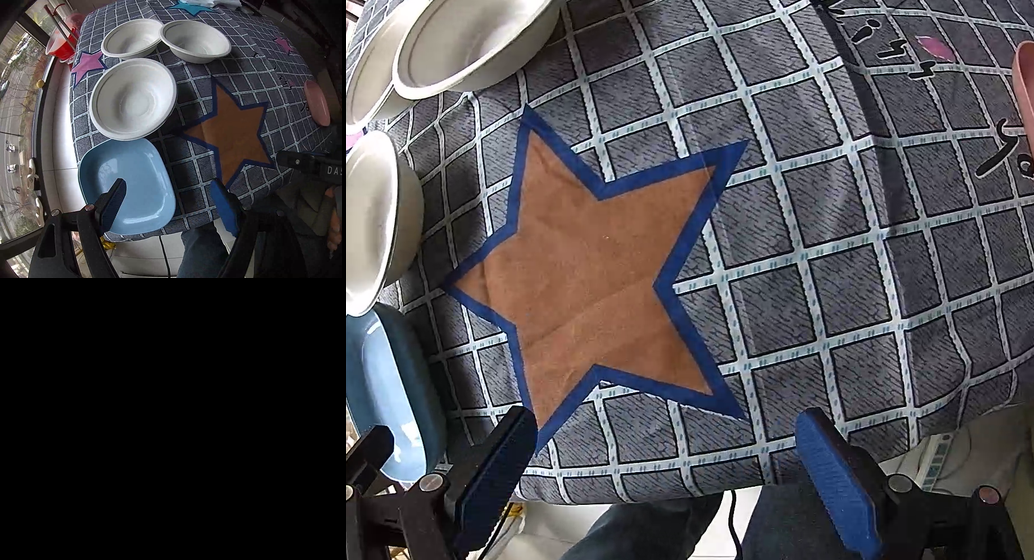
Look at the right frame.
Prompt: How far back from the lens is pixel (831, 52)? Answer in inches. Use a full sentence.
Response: The distance between the lens and pixel (831, 52) is 7.5in.

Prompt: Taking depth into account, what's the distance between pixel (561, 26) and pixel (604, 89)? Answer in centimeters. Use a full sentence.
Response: The estimated distance from pixel (604, 89) to pixel (561, 26) is 9.0cm.

